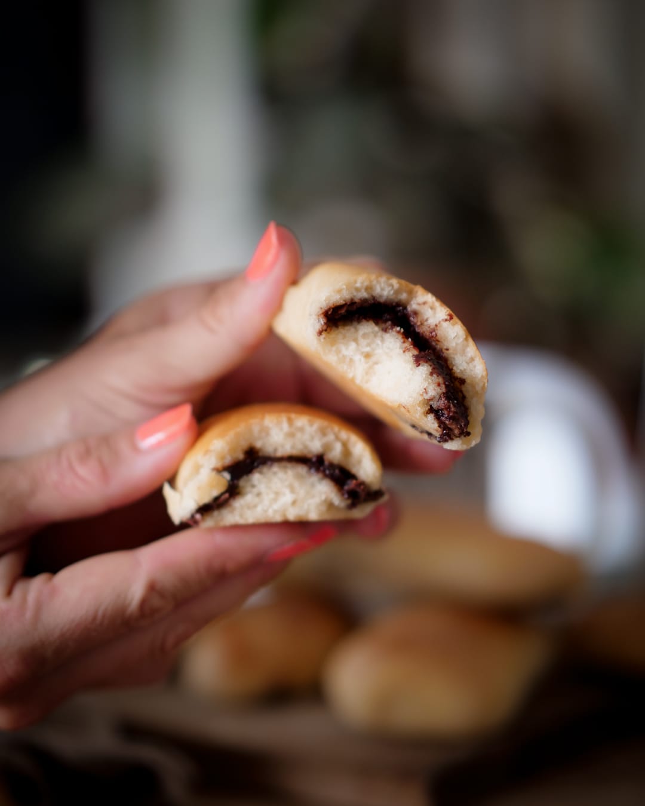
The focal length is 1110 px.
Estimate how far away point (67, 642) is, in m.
0.293
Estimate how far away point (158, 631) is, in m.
0.321
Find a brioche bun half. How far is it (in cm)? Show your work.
Pixel: (274, 469)
Endpoints: (166, 482), (379, 461)
Span in pixels = √((379 - 166)² + (482 - 461)²) = 214 px
Physical span ≈ 5.8 cm
Distance = focal length · physical span / span in pixels = 1110 · 5.8 / 214 = 30.1 cm
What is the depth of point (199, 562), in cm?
29.5
